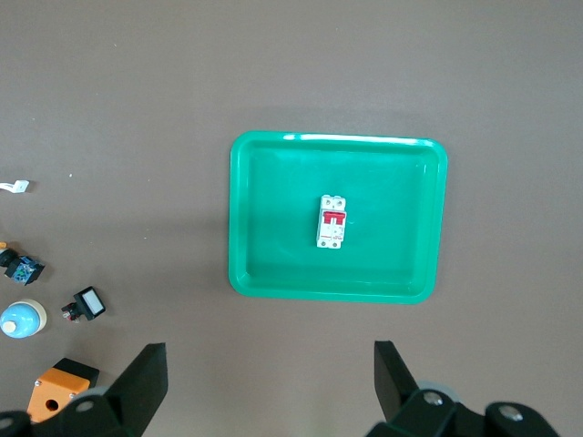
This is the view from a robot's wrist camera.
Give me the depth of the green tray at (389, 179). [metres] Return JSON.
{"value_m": 0.564}
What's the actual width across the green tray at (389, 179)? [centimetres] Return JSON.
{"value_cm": 33.0}
